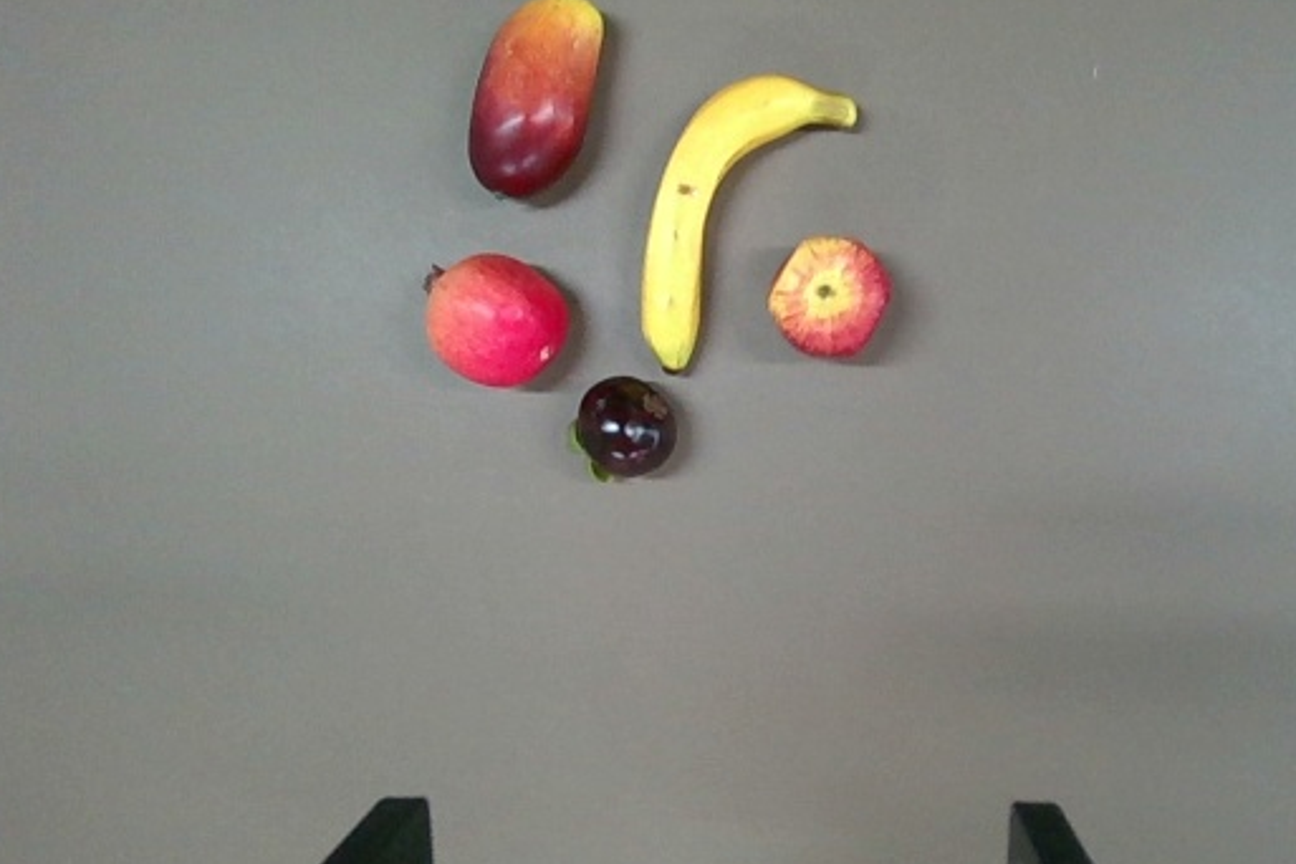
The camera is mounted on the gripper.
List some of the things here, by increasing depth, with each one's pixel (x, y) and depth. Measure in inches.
1. red apple: [829, 296]; 21.3 in
2. red apple: [493, 319]; 21.8 in
3. yellow banana: [754, 112]; 22.2 in

